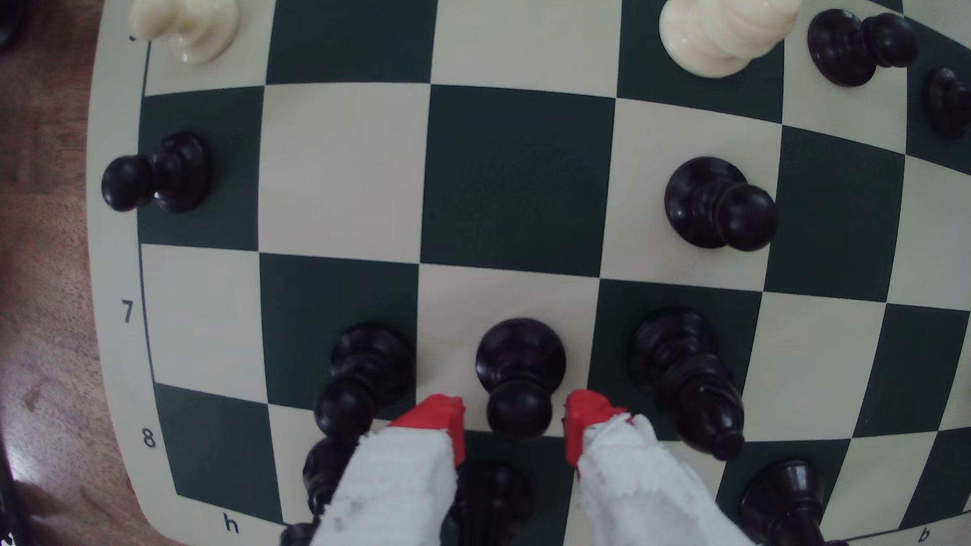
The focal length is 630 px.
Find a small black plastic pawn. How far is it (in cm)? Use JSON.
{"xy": [521, 357], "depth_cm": 12.0}
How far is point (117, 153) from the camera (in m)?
0.120
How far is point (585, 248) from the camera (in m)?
0.123
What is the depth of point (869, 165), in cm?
11.5
